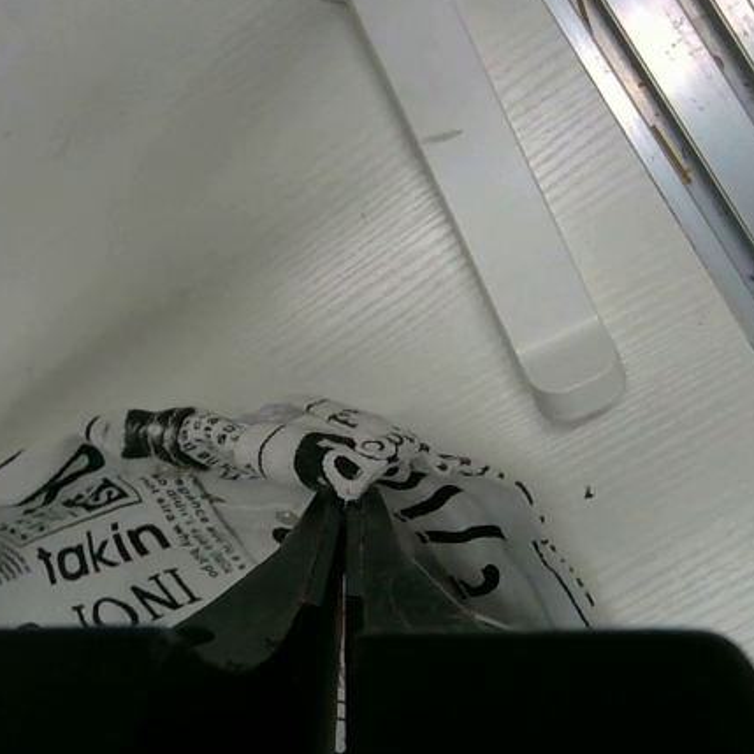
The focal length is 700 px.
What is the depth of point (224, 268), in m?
0.255
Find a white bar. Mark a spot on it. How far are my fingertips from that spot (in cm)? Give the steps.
Where the fingertips would meet: at (351, 504), depth ≈ 14.9 cm
White bar: at (420, 44), depth ≈ 22.3 cm
Ahead = object depth - fingertip depth = 22.3 - 14.9 = 7.4 cm
Right of the fingertips ≈ 2.0 cm
Down from the fingertips ≈ -13.9 cm
Distance = sqrt(ahead^2 + right^2 + down^2) = sqrt(7.4^2 + 2.0^2 + (-13.9)^2) = 15.9 cm
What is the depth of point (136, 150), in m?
0.257
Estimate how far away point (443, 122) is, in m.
0.223
